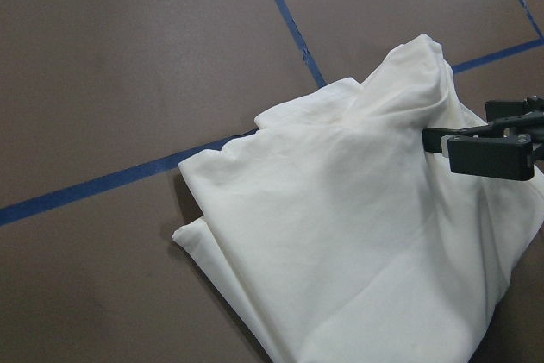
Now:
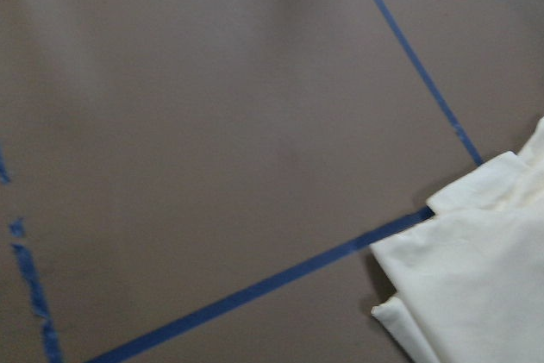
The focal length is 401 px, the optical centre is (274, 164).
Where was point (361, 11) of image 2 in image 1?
out of view
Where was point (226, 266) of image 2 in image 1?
out of view
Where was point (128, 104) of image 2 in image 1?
out of view
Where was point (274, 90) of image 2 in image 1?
out of view
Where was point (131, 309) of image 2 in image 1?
out of view
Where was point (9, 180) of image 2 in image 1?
out of view
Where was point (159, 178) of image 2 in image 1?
out of view
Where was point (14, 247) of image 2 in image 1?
out of view
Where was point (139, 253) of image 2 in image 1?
out of view
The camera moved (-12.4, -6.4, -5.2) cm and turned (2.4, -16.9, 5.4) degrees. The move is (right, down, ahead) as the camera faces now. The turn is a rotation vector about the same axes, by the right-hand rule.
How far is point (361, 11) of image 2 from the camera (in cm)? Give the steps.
Match in image 1: out of view, so can't triangulate
Depth by eye ≈ 44.2 cm
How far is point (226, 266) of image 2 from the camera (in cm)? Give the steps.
Match in image 1: out of view, so can't triangulate
Depth by eye ≈ 32.8 cm
